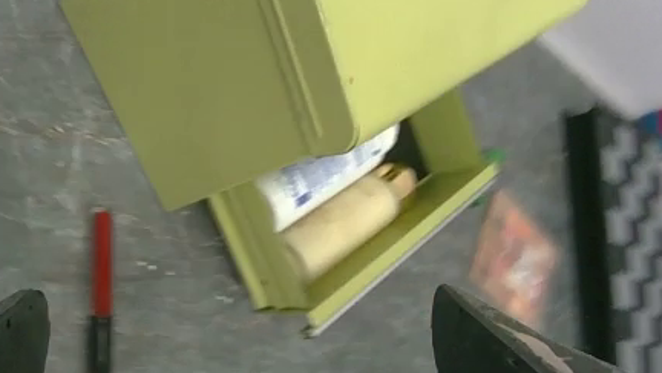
The tan bottle at (333, 231) has a depth from the camera of 18 inches.
The estimated depth of the white bottle at (296, 188) from the camera is 17 inches.
